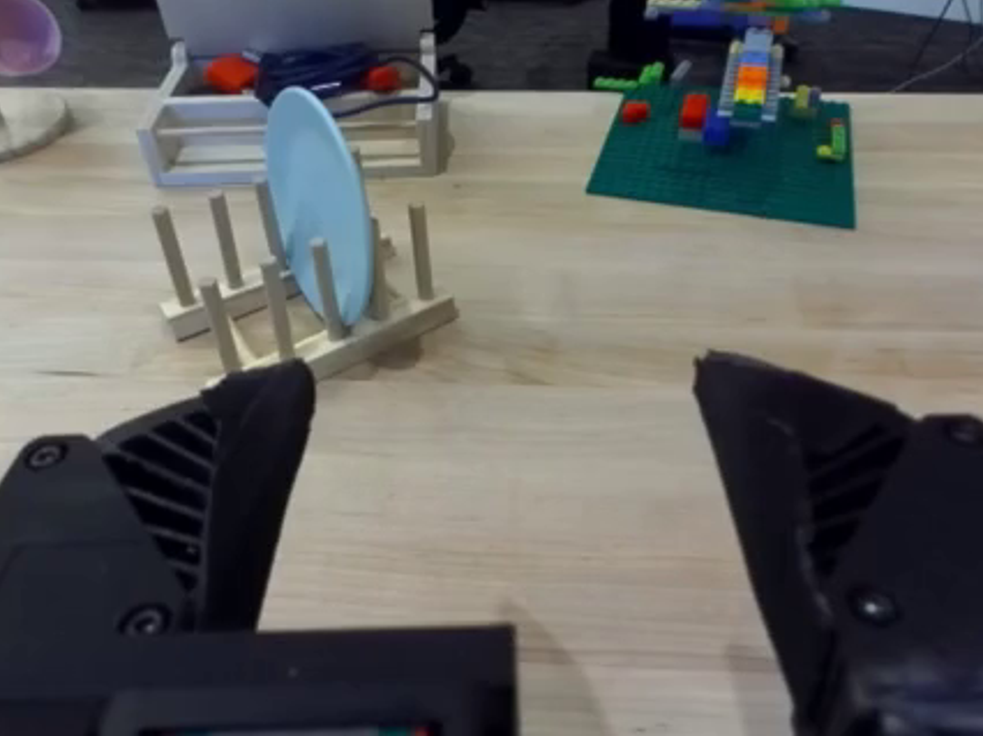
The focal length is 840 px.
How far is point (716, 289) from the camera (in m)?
0.455
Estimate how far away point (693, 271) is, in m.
0.468
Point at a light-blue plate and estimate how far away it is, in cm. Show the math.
Pixel: (317, 190)
Opposite edges: (293, 89), (348, 323)
Size in the image = √((348 - 293)² + (323 - 89)²) = 240 px
Physical size ≈ 11.0 cm
Depth = focal length · physical size / size in the image = 840 · 11.0 / 240 = 38.5 cm
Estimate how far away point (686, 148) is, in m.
0.561
